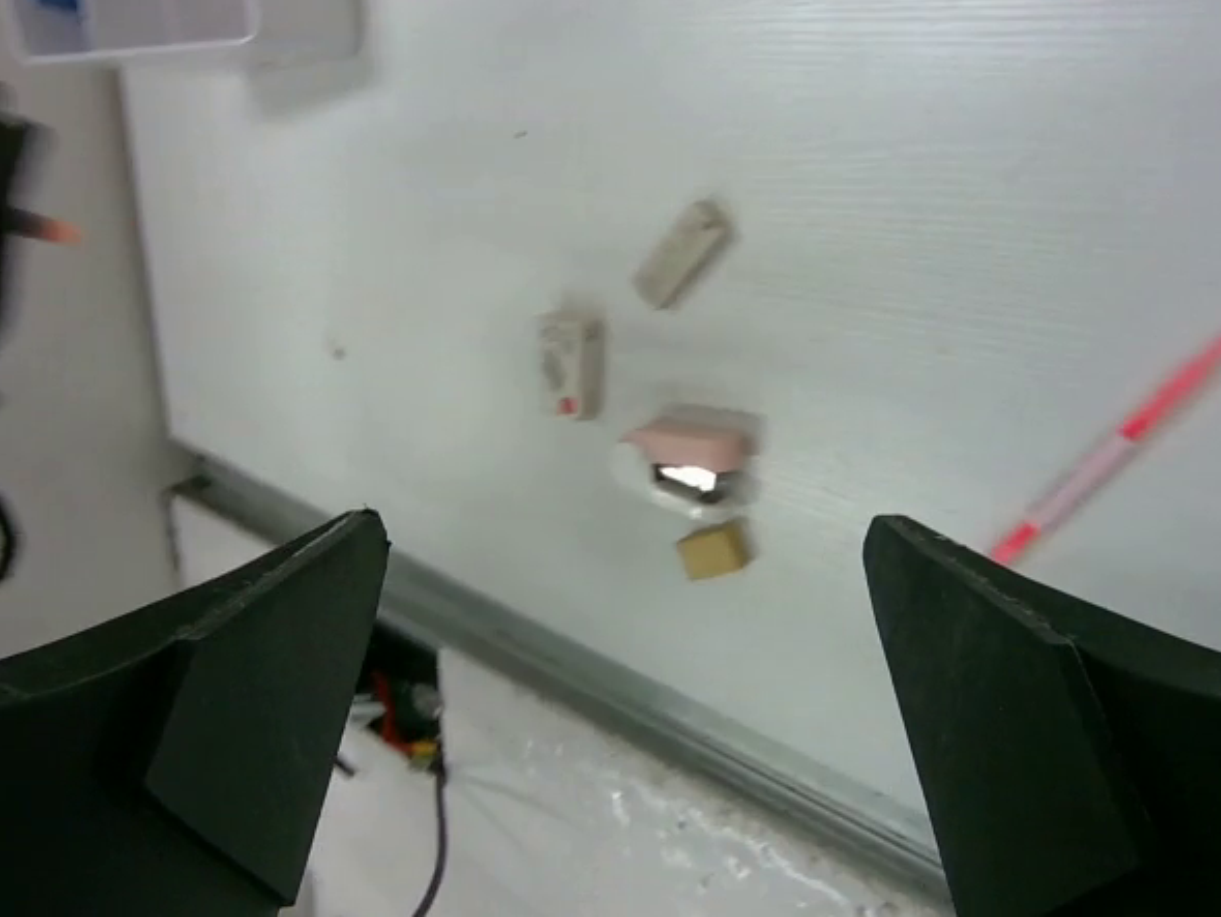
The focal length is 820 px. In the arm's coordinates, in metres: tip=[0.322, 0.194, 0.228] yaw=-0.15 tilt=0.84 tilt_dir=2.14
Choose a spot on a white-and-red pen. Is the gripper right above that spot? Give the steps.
White-and-red pen: pixel (1112, 452)
Spot straight below the gripper: (960, 349)
Error right in the image ~ 0.058 m
Error up in the image ~ -0.033 m
Image right, in the arm's axes = (cos(yaw), sin(yaw)) = (cos(-0.15), sin(-0.15)) = (0.989, -0.149)
Image up, in the arm's axes = (-sin(yaw), cos(yaw)) = (0.149, 0.989)
Move = error right * image right + error up * image up = 0.058 * (0.989, -0.149) + (-0.033) * (0.149, 0.989) = (0.052, -0.041) m
Goal = tip + move = (0.322, 0.194) + (0.052, -0.041) = (0.374, 0.153) m
Length of the move = sqrt(0.052**2 + (-0.041)**2) = 0.066 m
Lined up (within 0.02 m)? 0.066 >= 0.02, so no
